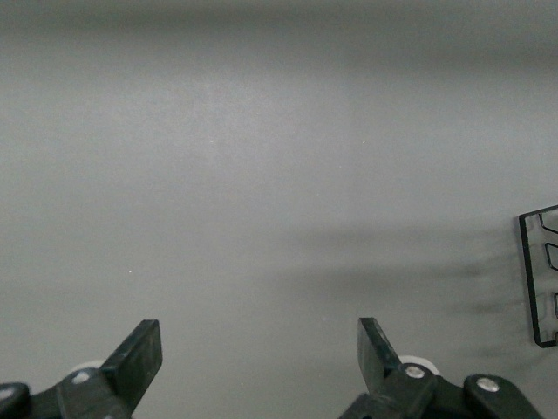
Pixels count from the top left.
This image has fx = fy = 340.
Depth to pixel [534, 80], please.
49.6 centimetres.
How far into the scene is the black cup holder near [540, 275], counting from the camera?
53.8 centimetres.
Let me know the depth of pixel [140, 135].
51.7 centimetres.
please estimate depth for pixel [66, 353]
57.2 centimetres.
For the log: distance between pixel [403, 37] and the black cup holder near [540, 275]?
43.3 centimetres.
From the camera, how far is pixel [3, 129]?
51.9 centimetres.
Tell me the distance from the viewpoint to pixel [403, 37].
49.0 centimetres.
